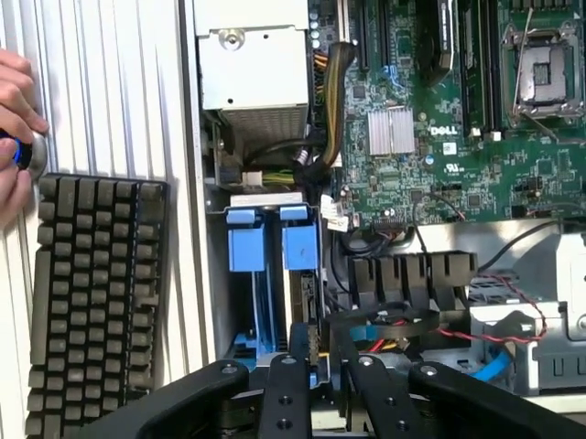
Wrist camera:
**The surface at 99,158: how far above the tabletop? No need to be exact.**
0 centimetres

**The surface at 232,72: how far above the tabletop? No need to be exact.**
17 centimetres

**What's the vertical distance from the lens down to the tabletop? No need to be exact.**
38 centimetres

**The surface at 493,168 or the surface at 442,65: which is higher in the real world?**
the surface at 442,65

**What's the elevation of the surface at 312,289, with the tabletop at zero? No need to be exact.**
15 centimetres

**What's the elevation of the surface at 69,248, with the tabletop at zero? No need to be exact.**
3 centimetres

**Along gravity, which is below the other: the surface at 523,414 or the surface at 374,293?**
the surface at 374,293

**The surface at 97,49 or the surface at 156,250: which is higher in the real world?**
the surface at 156,250

